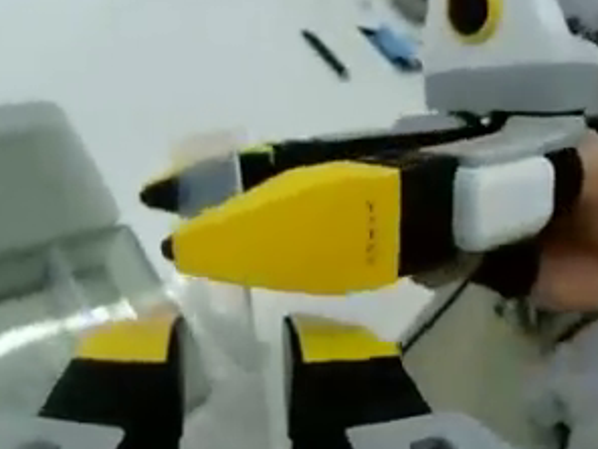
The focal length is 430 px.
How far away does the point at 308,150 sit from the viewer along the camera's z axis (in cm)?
16.9

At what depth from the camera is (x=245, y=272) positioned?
3.58 inches

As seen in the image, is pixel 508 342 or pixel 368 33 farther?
pixel 508 342

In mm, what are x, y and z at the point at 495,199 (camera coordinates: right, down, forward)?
(50, -4, 102)

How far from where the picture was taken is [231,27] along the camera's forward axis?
0.570 metres

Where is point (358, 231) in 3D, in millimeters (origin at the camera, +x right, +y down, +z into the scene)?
(13, 2, 93)

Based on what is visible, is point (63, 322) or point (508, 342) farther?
point (508, 342)

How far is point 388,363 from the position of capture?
87 millimetres

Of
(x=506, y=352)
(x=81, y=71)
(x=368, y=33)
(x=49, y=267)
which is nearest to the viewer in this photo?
(x=49, y=267)

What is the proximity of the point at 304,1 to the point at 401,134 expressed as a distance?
80.2 cm

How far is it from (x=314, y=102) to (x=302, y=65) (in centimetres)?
8.9

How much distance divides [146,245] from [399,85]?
72.1 centimetres

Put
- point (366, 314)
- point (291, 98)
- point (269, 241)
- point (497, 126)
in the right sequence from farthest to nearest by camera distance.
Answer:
point (291, 98)
point (366, 314)
point (497, 126)
point (269, 241)

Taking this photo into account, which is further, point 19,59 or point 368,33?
point 368,33

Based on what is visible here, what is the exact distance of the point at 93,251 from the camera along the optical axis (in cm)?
25.0

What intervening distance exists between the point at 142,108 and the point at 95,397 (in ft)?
1.160

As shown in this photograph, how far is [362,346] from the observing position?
0.095m

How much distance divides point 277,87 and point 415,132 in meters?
0.410

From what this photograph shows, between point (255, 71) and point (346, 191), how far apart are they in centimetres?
49.3

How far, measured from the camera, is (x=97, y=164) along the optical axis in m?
0.313

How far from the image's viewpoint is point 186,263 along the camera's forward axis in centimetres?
8.9

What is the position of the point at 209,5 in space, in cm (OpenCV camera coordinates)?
(-12.9, -32.5, 57.2)

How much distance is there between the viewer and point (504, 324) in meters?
2.341
